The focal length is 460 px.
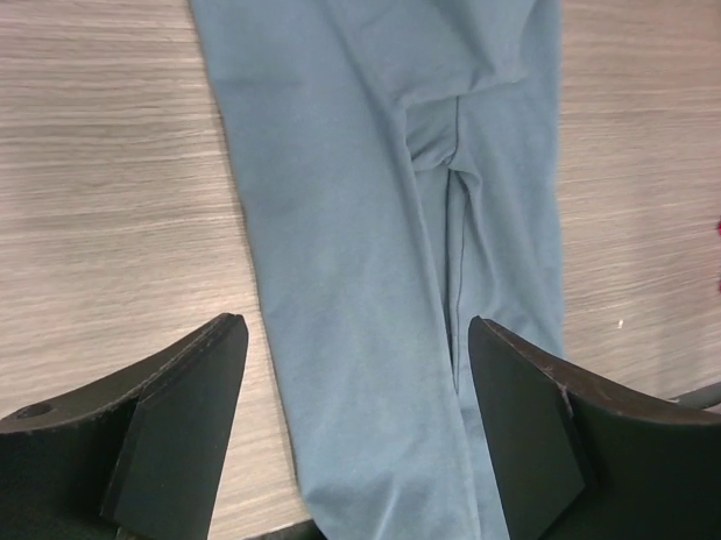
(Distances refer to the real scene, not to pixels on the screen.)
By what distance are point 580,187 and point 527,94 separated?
0.304 feet

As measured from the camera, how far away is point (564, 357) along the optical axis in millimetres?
379

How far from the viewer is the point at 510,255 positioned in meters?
0.34

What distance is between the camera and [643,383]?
44.4cm

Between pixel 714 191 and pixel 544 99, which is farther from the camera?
pixel 714 191

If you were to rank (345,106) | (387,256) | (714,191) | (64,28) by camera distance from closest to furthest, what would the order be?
(64,28)
(345,106)
(387,256)
(714,191)

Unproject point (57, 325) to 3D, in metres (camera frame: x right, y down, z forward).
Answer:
(-0.166, 0.030, 0.251)

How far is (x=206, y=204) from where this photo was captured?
26.8cm

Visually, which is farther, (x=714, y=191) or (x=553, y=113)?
(x=714, y=191)

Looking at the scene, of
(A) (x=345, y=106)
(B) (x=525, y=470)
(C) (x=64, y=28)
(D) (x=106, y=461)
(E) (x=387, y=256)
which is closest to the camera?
(D) (x=106, y=461)

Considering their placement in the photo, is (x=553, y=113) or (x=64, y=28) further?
(x=553, y=113)

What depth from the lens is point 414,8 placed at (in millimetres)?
291

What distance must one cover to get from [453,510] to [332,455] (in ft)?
0.41

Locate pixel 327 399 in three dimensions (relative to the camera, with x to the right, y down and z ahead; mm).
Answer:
(-22, 88, 312)

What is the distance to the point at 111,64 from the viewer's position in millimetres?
238

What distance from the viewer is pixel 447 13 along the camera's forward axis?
0.30m

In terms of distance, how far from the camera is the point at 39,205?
0.781 feet

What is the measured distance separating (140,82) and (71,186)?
0.07 metres

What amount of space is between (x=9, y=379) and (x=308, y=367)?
165 mm

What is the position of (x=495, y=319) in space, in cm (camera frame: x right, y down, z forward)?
(10.4, 3.8, 35.1)

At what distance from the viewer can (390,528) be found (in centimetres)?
34.4

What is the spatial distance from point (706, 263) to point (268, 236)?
436 mm

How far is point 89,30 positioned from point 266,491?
11.68 inches
